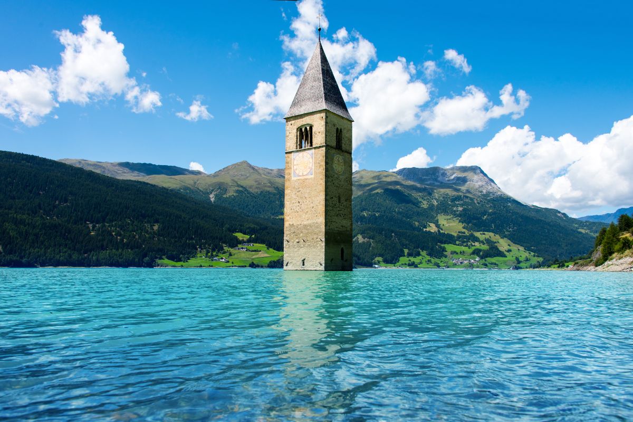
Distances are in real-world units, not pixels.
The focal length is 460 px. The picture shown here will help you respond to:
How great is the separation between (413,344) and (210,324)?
5587mm

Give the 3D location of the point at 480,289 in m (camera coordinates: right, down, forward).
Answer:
(11.27, 5.41, 31.70)

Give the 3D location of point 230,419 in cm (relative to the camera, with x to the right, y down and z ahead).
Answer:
(-100, 242, 537)

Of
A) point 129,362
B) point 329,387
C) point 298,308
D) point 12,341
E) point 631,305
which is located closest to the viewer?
point 329,387

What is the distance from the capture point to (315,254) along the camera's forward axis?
184 feet

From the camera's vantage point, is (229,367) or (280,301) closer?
(229,367)

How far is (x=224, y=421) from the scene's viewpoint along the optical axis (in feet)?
17.4

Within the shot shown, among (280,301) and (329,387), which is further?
(280,301)

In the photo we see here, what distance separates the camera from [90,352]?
8.86m

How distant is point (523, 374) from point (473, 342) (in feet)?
9.40

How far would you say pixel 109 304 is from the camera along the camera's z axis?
18797mm

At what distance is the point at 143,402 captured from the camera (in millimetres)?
5863

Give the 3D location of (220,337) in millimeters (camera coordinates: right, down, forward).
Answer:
(-2163, 2854, 10445)

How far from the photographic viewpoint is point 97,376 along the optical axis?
279 inches

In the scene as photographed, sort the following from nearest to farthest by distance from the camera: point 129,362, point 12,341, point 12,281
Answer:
point 129,362 → point 12,341 → point 12,281

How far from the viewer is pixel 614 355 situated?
9148mm

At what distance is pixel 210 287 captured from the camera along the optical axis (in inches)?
1233

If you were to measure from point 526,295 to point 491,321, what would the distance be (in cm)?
1416

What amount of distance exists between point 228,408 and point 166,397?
3.08ft

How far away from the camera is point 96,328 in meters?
11.9

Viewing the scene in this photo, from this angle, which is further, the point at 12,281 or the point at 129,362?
the point at 12,281

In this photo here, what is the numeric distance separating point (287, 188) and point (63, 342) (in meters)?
50.2

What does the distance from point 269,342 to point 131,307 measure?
9.72 metres
